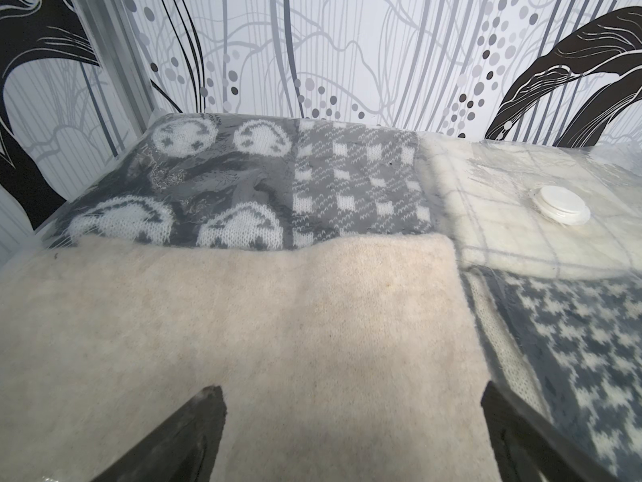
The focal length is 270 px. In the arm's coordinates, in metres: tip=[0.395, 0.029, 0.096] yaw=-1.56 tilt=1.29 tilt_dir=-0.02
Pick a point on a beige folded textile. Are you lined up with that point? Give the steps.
Beige folded textile: pixel (250, 318)
Where the gripper would land if lowered straight down: (340, 430)
Error right in the picture ≈ -0.052 m
Error up in the picture ≈ 0.051 m
Picture right, in the arm's axes = (cos(yaw), sin(yaw)) = (cos(-1.56), sin(-1.56)) = (0.011, -1.000)
Picture up, in the arm's axes = (-sin(yaw), cos(yaw)) = (1.000, 0.011)
Move = error right * picture right + error up * picture up = -0.052 * (0.011, -1.000) + 0.051 * (1.000, 0.011) = (0.050, 0.053) m
Goal = tip + move = (0.395, 0.029) + (0.050, 0.053) = (0.445, 0.082) m
Distance to move = sqrt(0.050^2 + 0.053^2) = 0.073 m
Lined up (within 0.02 m)? 0.073 >= 0.02, so no
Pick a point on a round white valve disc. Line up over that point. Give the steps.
Round white valve disc: pixel (561, 203)
Where the gripper would land if lowered straight down: (340, 430)
Error right in the picture ≈ 0.200 m
Error up in the picture ≈ 0.170 m
Picture right, in the arm's axes = (cos(yaw), sin(yaw)) = (cos(-1.56), sin(-1.56)) = (0.011, -1.000)
Picture up, in the arm's axes = (-sin(yaw), cos(yaw)) = (1.000, 0.011)
Move = error right * picture right + error up * picture up = 0.200 * (0.011, -1.000) + 0.170 * (1.000, 0.011) = (0.172, -0.198) m
Goal = tip + move = (0.395, 0.029) + (0.172, -0.198) = (0.567, -0.169) m
Distance to move = sqrt(0.172^2 + (-0.198)^2) = 0.262 m
Lined up to begin with (within 0.02 m)? 0.262 >= 0.02, so no
